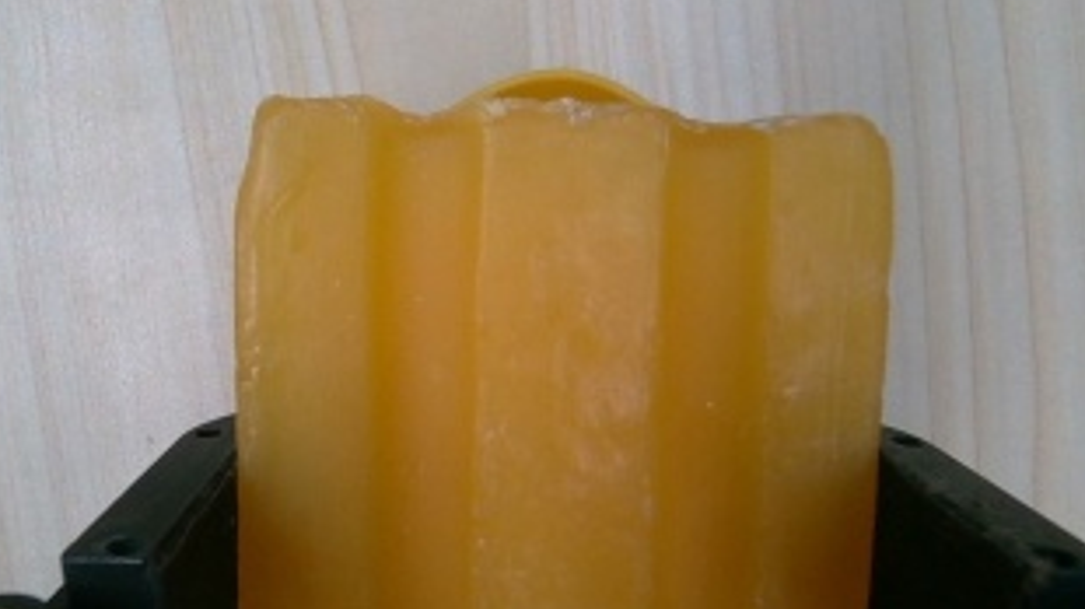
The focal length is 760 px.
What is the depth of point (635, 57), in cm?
16.5
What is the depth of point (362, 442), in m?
0.073
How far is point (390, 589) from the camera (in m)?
0.075
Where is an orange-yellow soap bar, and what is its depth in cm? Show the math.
Position in the image: (561, 414)
Endpoints: (239, 446), (876, 446)
Apparent size = 876 - 239 = 637 px
True size ≈ 6.3 cm
Distance from the camera = focal length * true size / apparent size = 760 * 6.3 / 637 = 7.5 cm
